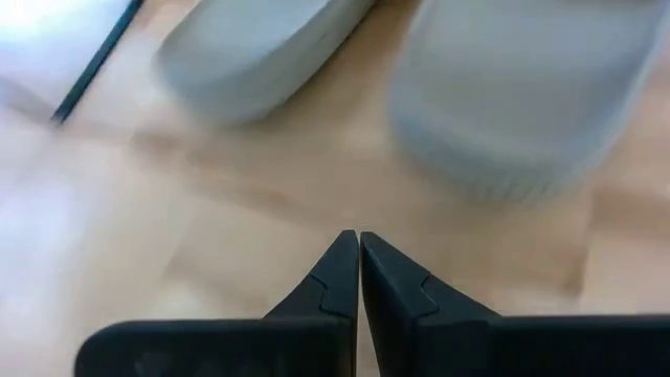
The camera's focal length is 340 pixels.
[request] Determine whether the spot at <606, 51> is positioned farther from the camera than the spot at <348, 70>.
[reply] No
[request] the camera and the spot at <482, 202> more than 200 mm apart?
[reply] No
[request] Please estimate how far the spot at <606, 51> lies from the spot at <348, 70>.
[reply] approx 103 mm
[request] whether the spot at <54, 249> is farther from the viewer than the spot at <467, 233>
[reply] Yes
[request] What is the Euclidean distance between the spot at <54, 249> and the spot at <482, 202>?
[reply] I get 205 mm.
